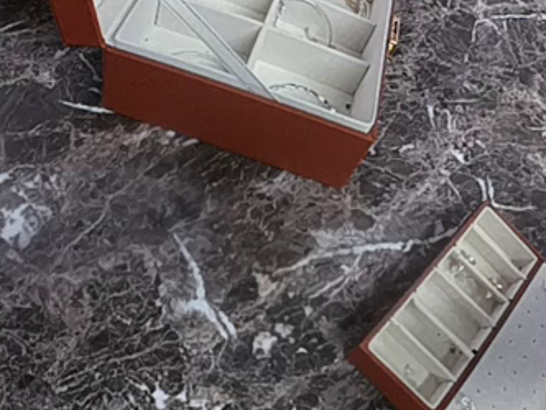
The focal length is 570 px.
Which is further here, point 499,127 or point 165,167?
point 499,127

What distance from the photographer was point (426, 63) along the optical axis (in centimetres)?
47.8

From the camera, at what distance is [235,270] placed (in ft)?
1.09

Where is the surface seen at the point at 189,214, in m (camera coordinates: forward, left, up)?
(0.343, 0.051, -0.006)

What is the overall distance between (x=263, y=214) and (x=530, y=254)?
0.620 feet

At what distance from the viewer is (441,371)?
1.012ft

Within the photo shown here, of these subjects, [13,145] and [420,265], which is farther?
[420,265]

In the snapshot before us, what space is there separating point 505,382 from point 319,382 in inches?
4.55

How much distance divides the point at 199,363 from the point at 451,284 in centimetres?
16.3

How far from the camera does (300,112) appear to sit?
33.1 centimetres

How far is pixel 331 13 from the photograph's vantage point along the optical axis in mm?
423

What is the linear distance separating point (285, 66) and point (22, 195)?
20.9 centimetres

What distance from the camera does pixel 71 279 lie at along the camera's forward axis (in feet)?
0.99

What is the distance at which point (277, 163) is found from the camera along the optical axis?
37.2cm

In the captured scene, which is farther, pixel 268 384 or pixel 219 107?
pixel 219 107

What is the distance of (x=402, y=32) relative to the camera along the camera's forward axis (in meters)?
0.49

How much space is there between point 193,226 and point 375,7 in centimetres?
23.8

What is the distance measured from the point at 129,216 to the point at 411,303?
0.18 meters

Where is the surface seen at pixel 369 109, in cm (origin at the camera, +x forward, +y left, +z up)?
(34.7, -6.0, 6.0)

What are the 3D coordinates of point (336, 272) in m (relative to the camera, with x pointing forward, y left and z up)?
(0.349, -0.039, -0.042)

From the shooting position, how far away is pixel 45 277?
0.30 meters

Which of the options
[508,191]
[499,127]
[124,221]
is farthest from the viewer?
[499,127]

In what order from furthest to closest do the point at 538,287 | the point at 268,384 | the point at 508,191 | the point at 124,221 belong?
1. the point at 508,191
2. the point at 538,287
3. the point at 124,221
4. the point at 268,384
